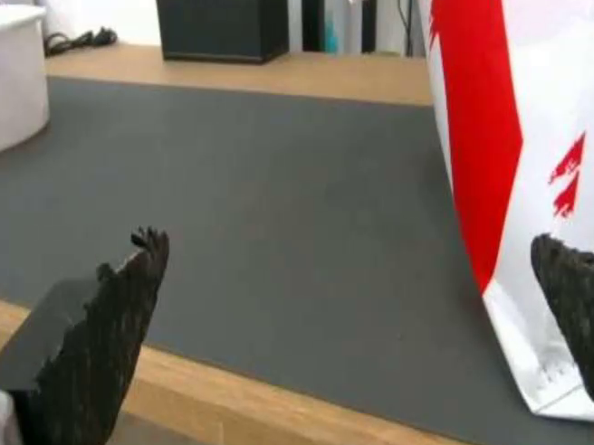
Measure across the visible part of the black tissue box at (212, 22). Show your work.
Actual size ≈ 22.8 cm
Endpoints: (159, 24), (287, 20)
Apparent size = √((287 − 159)² + (24 − 20)²) = 128 px
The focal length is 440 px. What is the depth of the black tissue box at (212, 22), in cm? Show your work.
Distance from the camera = focal length × actual size / apparent size = 440 × 22.8 / 128 = 78.4 cm
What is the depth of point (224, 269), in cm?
29.1
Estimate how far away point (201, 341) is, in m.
0.242
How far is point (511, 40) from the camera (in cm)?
17.0
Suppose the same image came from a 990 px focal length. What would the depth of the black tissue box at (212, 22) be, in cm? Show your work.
Distance from the camera = focal length × actual size / apparent size = 990 × 22.8 / 128 = 176.3 cm
